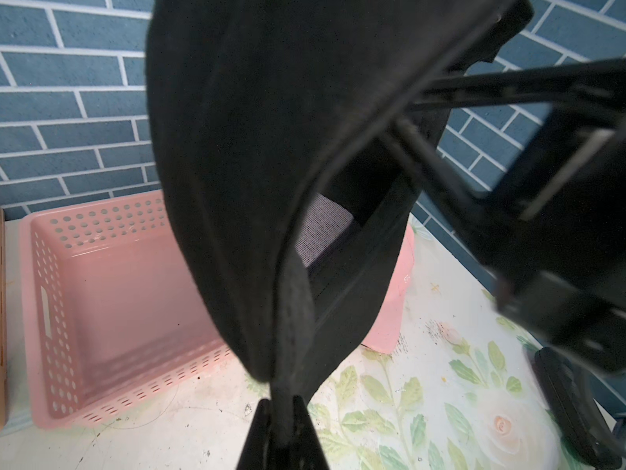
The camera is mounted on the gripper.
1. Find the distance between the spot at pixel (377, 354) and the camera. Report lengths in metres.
Approximately 0.417 m.
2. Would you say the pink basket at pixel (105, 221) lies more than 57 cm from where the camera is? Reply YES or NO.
NO.
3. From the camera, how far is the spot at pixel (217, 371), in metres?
Approximately 0.325 m.
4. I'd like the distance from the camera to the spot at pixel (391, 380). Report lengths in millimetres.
Approximately 398 mm.
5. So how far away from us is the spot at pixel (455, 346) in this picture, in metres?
Approximately 0.477 m.
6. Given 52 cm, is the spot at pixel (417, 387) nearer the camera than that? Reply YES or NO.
YES.
